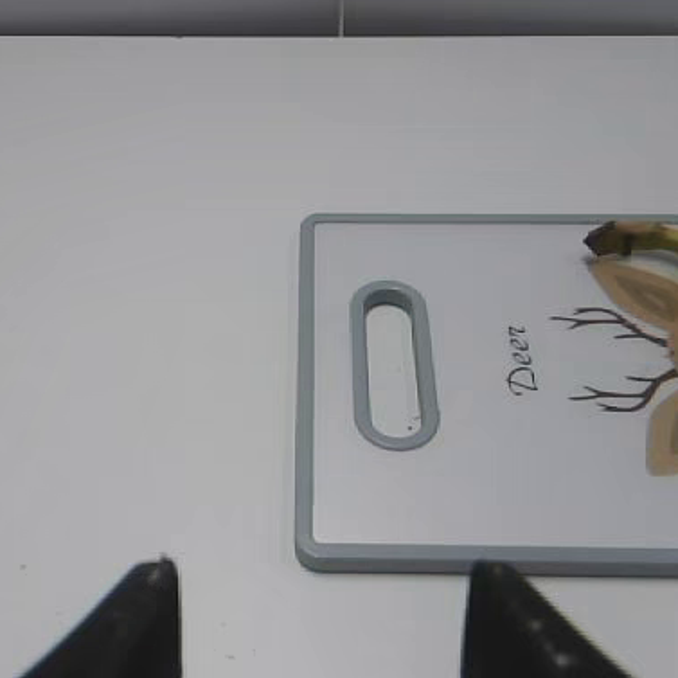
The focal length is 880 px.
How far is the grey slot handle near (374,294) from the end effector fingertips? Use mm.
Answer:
365 millimetres
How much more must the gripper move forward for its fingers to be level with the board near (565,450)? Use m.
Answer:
0.271 metres
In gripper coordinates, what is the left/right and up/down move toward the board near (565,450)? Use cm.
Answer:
right 11.6 centimetres and down 9.5 centimetres
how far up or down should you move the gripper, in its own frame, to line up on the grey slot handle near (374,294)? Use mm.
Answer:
down 44 millimetres
